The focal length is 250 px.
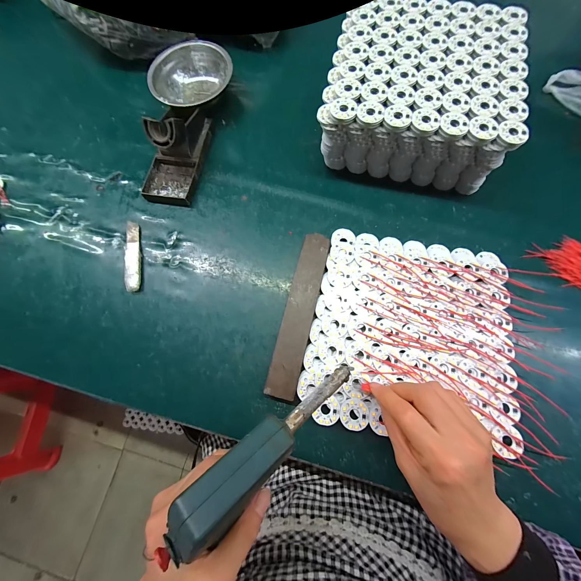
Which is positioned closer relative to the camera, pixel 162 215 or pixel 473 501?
pixel 473 501

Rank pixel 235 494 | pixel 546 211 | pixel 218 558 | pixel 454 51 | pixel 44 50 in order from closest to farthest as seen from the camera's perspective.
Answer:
pixel 235 494 < pixel 218 558 < pixel 454 51 < pixel 546 211 < pixel 44 50

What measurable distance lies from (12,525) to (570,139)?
1.71 metres

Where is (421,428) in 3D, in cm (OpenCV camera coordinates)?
(10.4, 11.0, 19.9)

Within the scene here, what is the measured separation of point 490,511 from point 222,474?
0.21 m

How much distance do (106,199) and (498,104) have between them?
0.52 m

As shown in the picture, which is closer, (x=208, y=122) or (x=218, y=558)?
(x=218, y=558)

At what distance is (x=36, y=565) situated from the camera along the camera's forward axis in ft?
2.62

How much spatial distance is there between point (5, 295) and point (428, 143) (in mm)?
574

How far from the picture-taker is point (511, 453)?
251mm

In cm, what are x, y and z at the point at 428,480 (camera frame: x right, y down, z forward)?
(10.7, 14.7, 19.3)

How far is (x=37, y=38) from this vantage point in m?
0.51

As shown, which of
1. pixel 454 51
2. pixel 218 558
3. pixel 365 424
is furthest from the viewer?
pixel 454 51

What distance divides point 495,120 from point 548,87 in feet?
0.75

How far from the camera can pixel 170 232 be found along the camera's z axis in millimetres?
352

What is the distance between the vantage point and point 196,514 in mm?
140

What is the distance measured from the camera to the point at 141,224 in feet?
1.17

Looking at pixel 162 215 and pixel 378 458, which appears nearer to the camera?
pixel 378 458

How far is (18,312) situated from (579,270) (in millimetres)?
714

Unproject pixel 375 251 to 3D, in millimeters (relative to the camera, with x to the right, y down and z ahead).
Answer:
(108, -50, 318)

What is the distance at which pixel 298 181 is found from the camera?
364mm

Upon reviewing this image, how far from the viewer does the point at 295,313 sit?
0.979ft

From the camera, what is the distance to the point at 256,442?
0.17 metres
